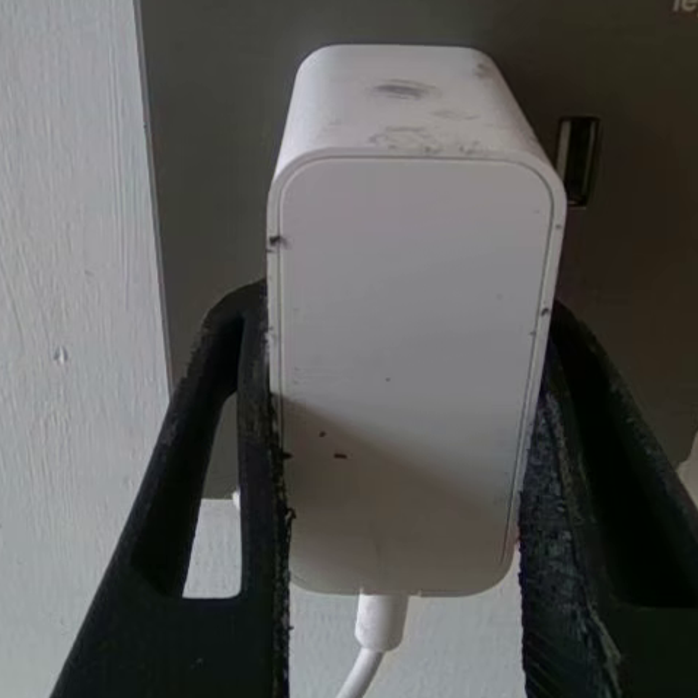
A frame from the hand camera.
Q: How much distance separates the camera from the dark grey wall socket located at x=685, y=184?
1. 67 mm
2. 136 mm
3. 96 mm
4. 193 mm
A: 2
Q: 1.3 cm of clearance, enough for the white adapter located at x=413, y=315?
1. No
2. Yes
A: 1
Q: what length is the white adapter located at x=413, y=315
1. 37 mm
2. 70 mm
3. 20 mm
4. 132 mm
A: 2
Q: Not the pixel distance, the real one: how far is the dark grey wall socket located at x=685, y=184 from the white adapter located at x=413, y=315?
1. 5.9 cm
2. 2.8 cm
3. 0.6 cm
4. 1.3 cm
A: 1
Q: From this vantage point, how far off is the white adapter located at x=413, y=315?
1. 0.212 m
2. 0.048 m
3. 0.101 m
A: 3
